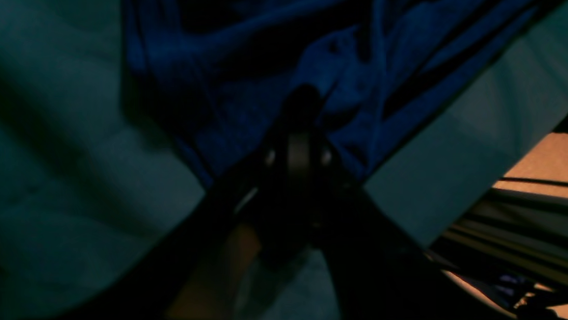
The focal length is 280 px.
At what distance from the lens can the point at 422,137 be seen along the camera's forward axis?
176mm

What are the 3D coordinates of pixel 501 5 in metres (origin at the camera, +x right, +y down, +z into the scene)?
(0.137, -0.097, 0.175)

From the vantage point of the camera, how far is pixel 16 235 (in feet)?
0.479

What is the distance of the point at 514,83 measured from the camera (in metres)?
0.185

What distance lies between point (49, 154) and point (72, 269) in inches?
2.42

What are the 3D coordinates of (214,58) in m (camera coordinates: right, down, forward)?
(-0.036, -0.052, 0.150)

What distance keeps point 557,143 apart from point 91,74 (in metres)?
1.278

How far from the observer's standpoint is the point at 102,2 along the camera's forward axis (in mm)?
148

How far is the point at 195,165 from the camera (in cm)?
15.4

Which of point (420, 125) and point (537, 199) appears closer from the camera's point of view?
point (420, 125)

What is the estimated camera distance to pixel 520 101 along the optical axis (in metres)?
0.186

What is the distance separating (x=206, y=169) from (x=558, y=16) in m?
0.254

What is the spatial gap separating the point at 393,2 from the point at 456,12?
0.137 ft

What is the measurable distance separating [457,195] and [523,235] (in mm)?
125

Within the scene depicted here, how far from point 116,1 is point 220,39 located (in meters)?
0.056

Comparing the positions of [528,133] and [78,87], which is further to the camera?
[528,133]

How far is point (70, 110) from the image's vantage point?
5.78 inches

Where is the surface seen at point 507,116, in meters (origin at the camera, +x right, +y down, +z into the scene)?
(0.150, -0.029, 0.184)

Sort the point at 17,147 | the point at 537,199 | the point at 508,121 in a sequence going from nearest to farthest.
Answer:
the point at 17,147 → the point at 508,121 → the point at 537,199

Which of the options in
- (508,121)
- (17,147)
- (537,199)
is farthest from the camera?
(537,199)

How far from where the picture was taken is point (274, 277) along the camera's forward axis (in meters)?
0.163

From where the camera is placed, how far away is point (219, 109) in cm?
15.5

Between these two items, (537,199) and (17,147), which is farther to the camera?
(537,199)
